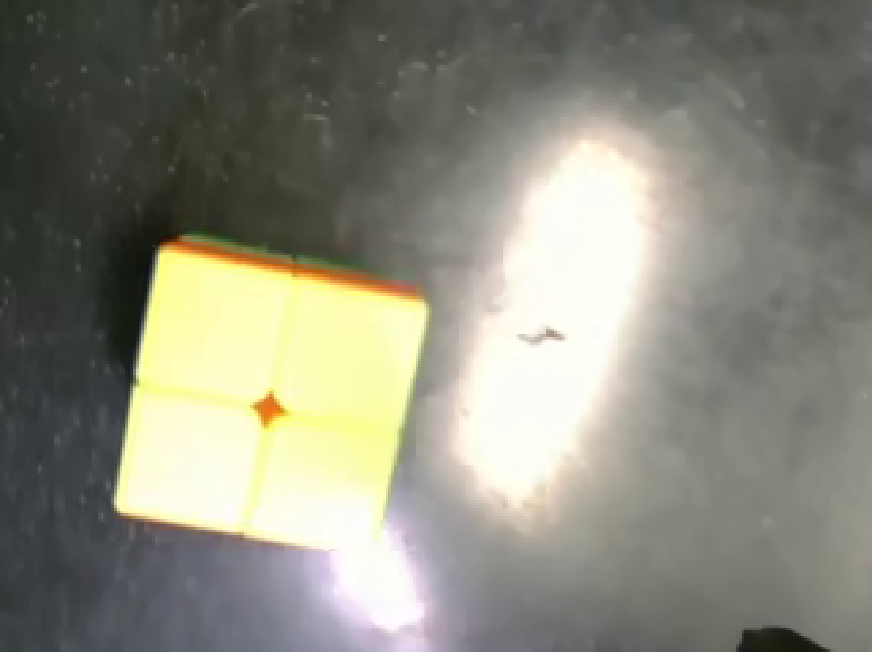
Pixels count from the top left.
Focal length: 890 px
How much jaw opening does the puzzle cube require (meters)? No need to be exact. Approximately 0.05 meters.
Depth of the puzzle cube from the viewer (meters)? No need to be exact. Depth: 0.17 meters.
